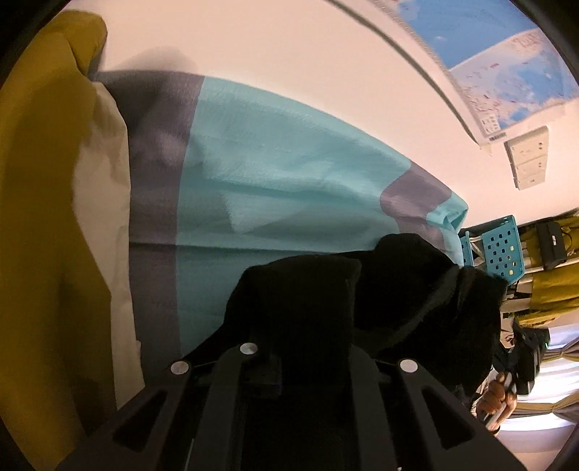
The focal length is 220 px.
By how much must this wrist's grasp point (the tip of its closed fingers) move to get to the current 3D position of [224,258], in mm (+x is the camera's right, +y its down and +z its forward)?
(-42, -28, 10)

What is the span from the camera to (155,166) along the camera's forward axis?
0.132 metres

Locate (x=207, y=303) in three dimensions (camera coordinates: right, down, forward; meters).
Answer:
(-0.051, 0.035, 0.129)

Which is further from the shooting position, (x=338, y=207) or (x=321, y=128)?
(x=338, y=207)

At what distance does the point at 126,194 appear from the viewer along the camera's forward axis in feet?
0.316

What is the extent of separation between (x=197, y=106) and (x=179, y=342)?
0.512 ft

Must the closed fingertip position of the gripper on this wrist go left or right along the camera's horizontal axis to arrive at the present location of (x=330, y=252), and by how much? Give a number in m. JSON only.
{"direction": "right", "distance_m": 0.037}

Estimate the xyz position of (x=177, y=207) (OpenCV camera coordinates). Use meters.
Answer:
(-0.074, -0.027, 0.132)

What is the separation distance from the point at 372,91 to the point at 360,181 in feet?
0.380

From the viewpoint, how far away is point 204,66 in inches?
3.94

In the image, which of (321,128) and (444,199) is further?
(444,199)

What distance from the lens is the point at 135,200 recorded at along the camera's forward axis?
117 millimetres

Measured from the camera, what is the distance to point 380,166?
0.736 ft

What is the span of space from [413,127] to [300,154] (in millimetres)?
123

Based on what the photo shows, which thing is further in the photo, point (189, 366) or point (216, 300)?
point (216, 300)

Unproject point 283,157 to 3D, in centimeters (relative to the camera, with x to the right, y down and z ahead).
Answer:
(-0.5, -7.8, 17.9)

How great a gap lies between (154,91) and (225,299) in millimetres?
149

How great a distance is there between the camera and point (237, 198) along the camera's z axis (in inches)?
6.33

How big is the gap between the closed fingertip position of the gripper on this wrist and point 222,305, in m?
0.042

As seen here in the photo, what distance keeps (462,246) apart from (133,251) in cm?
94.4

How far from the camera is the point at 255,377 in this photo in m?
0.071

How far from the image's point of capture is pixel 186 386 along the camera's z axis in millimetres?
57

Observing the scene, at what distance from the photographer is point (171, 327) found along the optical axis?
4.60 inches

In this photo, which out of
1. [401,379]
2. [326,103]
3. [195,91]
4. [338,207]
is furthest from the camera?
[338,207]

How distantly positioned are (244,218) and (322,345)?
4.12 inches

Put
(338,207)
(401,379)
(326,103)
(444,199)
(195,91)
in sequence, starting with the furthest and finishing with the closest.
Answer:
(444,199)
(338,207)
(326,103)
(195,91)
(401,379)

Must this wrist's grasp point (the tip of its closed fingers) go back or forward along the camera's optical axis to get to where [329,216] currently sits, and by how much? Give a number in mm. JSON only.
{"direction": "forward", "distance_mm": 70}
